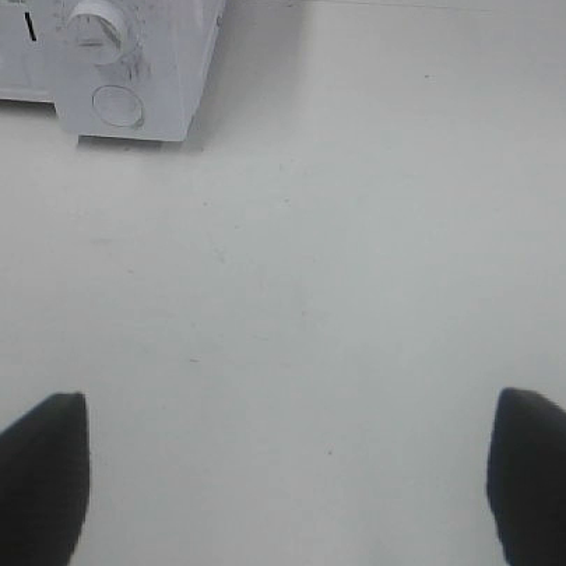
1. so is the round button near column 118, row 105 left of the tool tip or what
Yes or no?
Yes
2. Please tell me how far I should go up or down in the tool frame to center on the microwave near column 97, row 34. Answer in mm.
up: 47
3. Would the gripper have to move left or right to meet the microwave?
left
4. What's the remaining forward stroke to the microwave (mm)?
360
